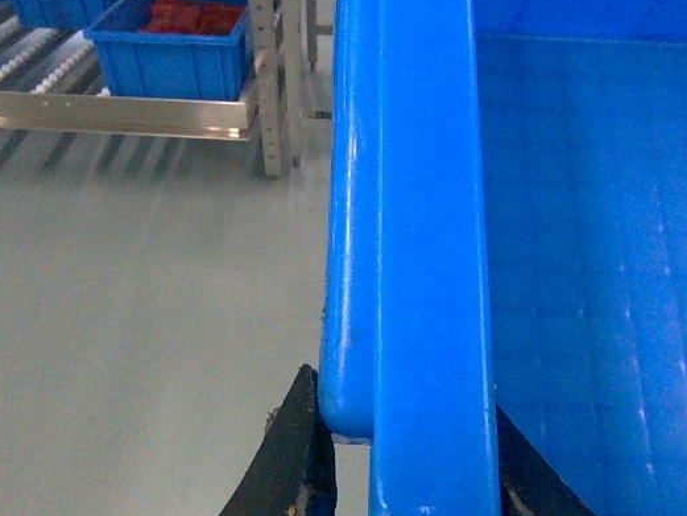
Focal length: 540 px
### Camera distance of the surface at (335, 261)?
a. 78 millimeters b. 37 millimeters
a

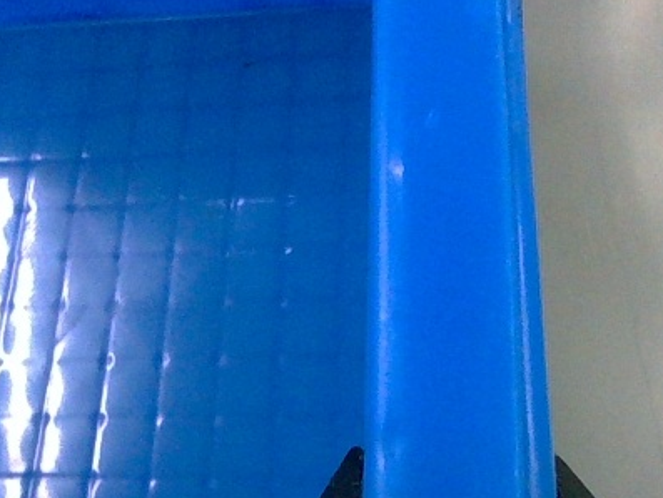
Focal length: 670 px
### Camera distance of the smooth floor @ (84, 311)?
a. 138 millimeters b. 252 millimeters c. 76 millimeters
b

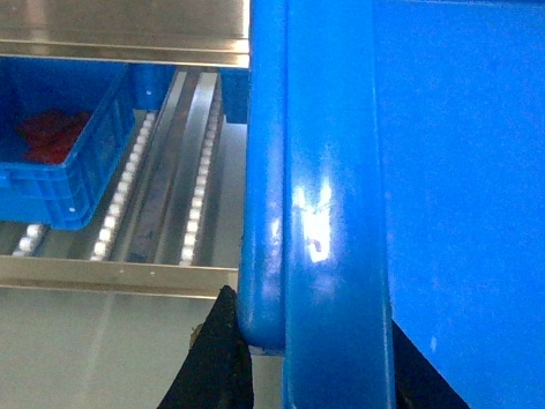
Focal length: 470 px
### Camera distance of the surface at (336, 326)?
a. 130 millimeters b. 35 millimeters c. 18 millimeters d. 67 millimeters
d

